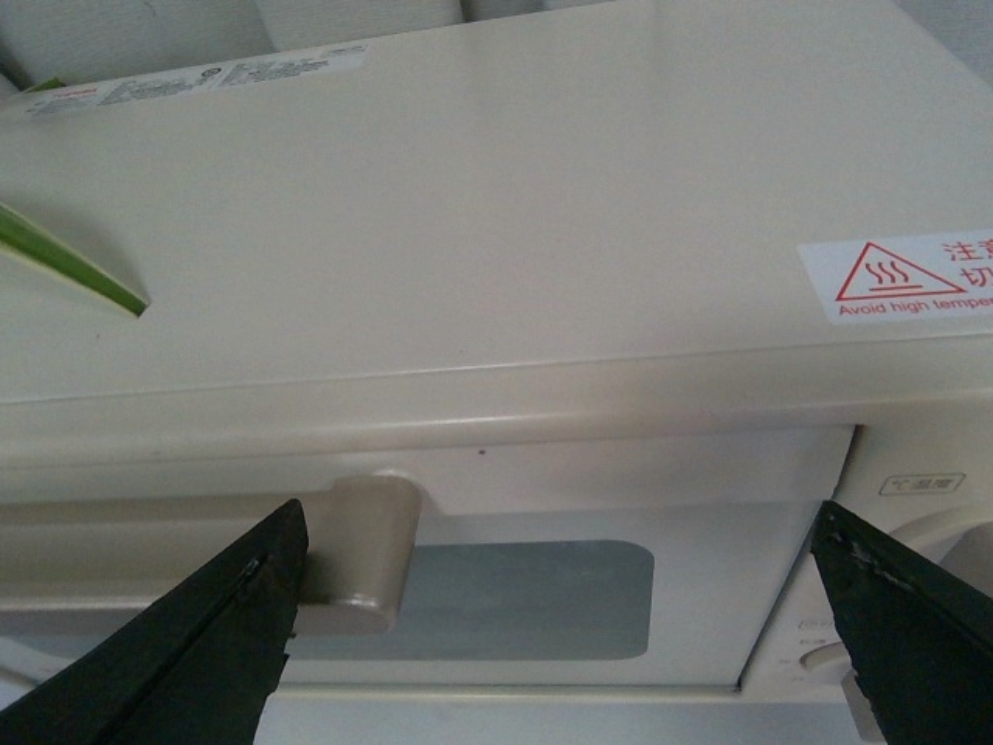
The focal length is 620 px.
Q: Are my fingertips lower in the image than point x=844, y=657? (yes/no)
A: No.
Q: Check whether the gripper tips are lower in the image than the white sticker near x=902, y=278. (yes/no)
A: Yes.
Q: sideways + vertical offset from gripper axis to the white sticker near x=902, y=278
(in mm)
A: Go 65 millimeters to the right and 30 millimeters up.
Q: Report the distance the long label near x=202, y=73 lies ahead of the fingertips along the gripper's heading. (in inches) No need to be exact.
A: Around 8 inches forward.
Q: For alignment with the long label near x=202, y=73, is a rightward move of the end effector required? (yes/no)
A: no
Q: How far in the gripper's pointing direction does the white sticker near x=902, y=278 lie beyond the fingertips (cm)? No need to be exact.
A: The white sticker near x=902, y=278 is 3 centimeters ahead.
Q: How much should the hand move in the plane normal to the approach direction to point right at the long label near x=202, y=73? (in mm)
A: Aligning the claw with the long label near x=202, y=73 in the gripper frame takes 129 millimeters to the left and 53 millimeters up.
